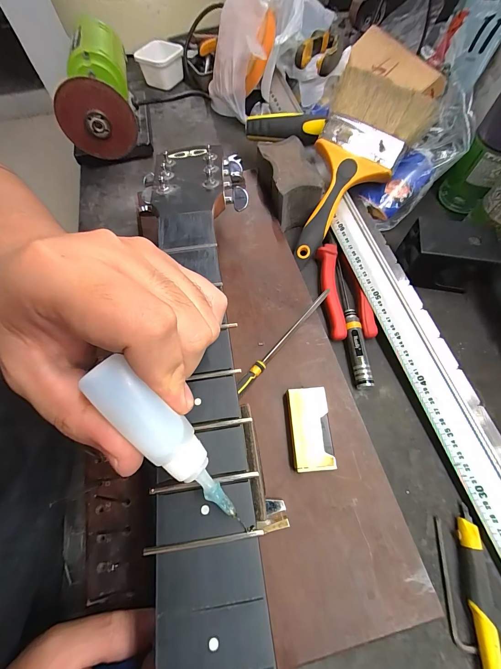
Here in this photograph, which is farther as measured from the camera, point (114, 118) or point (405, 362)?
point (114, 118)

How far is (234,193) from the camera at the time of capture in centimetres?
27.3

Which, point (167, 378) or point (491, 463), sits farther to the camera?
point (491, 463)

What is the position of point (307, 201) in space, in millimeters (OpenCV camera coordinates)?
(72, -166, 347)

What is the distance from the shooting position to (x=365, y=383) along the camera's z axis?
10.99 inches

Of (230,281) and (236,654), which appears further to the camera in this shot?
(230,281)

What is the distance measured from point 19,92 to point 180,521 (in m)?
2.897

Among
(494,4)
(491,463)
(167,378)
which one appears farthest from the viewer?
(494,4)

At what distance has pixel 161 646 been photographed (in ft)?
0.390

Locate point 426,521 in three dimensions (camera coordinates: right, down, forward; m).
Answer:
(0.153, 0.163, 0.242)

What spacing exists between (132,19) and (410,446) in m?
0.859

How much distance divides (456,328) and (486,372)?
54mm

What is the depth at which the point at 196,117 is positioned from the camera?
510mm

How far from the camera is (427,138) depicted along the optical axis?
13.30 inches

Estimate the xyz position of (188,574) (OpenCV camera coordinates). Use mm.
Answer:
(-29, 111, 128)

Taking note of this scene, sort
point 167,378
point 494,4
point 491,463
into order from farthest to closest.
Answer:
point 494,4
point 491,463
point 167,378

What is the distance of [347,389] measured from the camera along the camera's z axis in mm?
265

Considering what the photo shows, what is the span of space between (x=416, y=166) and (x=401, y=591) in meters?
0.436

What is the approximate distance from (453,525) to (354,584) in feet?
0.341

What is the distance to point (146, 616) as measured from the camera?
19.9cm

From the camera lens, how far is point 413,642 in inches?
8.28

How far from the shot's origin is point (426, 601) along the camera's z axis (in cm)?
20.1

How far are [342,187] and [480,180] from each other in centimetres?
17.1
